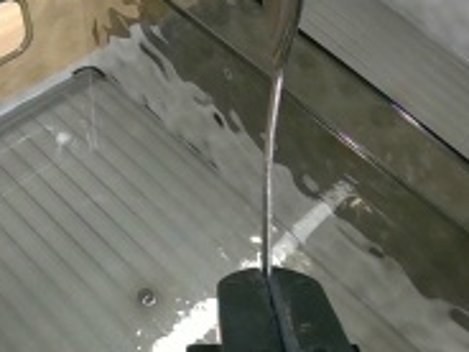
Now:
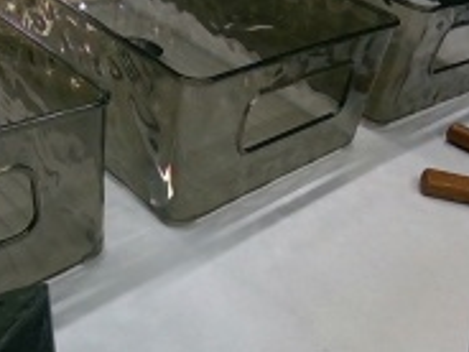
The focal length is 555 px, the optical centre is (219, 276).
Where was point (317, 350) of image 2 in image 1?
out of view
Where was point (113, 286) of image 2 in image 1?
out of view
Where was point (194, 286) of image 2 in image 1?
out of view
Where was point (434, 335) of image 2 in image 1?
out of view
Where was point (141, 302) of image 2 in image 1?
out of view
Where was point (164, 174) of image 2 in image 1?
out of view
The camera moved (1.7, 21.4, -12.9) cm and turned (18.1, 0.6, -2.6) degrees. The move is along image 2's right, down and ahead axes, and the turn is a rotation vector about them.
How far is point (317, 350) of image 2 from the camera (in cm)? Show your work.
In image 1: out of view, so can't triangulate
Depth by eye ~ 22.8 cm
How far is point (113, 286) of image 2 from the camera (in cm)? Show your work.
In image 1: out of view, so can't triangulate
Depth by eye ~ 23.7 cm
